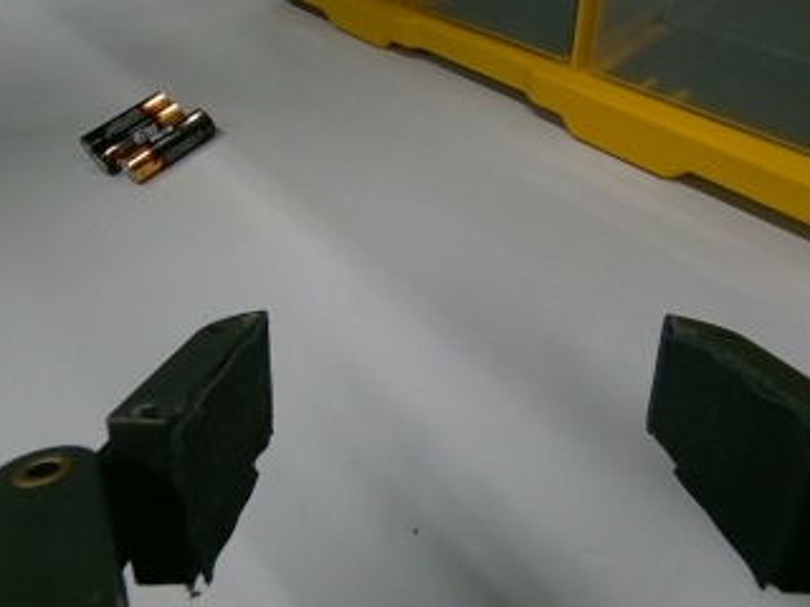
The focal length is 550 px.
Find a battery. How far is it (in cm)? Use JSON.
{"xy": [196, 130], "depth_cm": 27.7}
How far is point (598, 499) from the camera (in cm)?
14.8
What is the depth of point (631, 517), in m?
0.144
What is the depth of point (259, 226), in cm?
23.6
